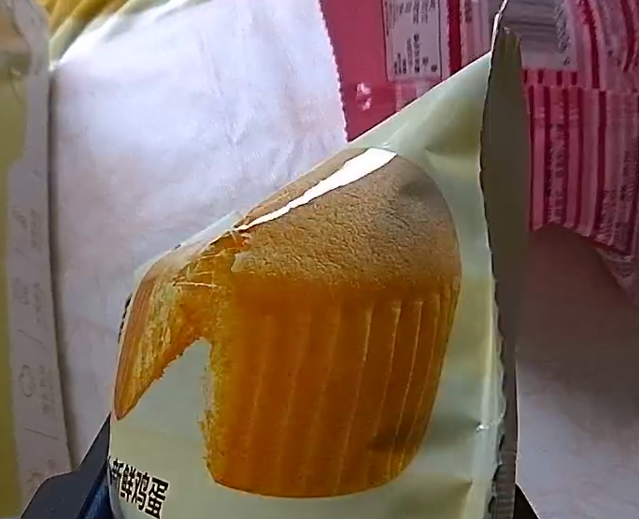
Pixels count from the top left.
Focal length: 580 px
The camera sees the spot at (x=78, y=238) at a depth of 0.24m.
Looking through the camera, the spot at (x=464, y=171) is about 0.08m away.
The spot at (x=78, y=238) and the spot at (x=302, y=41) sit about 0.14m from each other.
